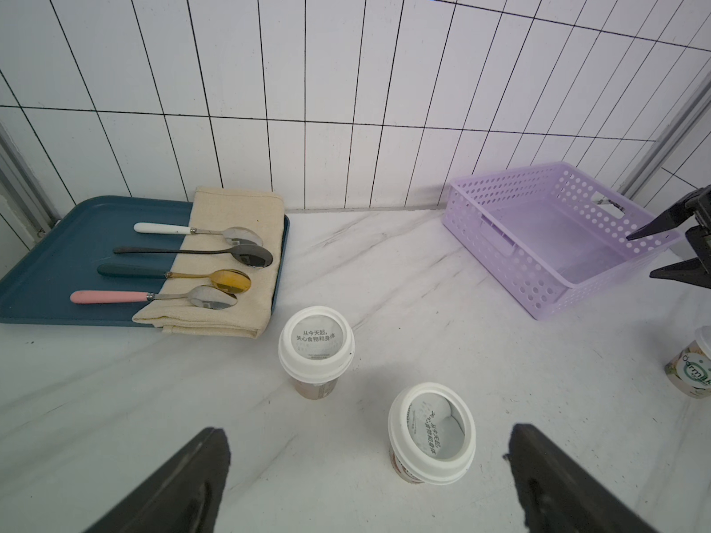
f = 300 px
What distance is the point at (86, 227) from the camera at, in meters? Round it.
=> Approx. 0.43 meters.
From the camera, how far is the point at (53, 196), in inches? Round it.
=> Approx. 18 inches.
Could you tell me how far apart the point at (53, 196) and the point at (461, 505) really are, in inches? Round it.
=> Approx. 26 inches.
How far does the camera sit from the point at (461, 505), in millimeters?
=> Approx. 270 millimeters.
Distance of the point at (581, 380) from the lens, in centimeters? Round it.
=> Approx. 38 centimeters.
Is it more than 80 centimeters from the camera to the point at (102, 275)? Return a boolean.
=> False
